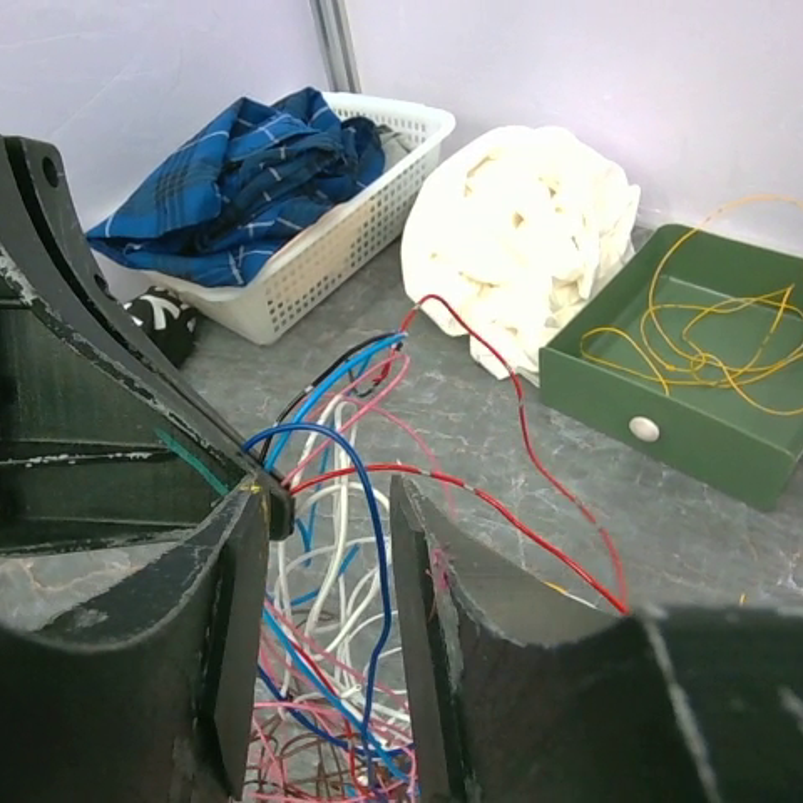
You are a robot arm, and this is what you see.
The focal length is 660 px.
required lateral move for the green tray at (745,450):
right
the green tray at (745,450) depth along approach from fingertips (centimeters):
16.8
